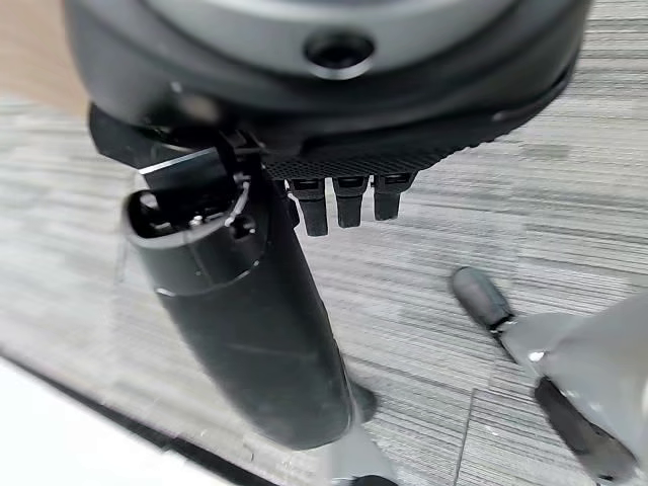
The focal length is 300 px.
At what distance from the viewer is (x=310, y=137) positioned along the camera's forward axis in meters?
0.06

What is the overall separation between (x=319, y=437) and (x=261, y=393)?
0.04 metres

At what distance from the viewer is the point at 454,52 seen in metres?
0.04

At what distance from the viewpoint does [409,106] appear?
0.05 m

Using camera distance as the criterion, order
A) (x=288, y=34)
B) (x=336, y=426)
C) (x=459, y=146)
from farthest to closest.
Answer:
(x=336, y=426)
(x=459, y=146)
(x=288, y=34)

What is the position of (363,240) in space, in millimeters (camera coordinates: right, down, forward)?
(85, -27, 634)

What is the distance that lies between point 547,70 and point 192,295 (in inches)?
2.89

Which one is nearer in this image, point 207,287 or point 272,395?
point 207,287

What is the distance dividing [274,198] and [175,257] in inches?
0.89

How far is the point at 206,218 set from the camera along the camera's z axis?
5.7cm

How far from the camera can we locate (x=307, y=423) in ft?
0.32

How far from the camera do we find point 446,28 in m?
0.04

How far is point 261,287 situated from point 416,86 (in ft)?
0.15

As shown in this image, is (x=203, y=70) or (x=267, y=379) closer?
(x=203, y=70)

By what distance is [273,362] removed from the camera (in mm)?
76

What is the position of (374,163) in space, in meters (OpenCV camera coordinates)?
(0.012, -0.020, 0.069)

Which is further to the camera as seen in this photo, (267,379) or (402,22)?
(267,379)

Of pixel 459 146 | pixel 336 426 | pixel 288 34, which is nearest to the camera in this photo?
pixel 288 34

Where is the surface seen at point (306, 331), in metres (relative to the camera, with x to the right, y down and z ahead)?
(-0.004, 0.020, 0.077)

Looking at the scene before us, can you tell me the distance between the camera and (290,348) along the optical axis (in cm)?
7.5

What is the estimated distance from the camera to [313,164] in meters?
0.07

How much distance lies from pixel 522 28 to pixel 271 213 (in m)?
0.05
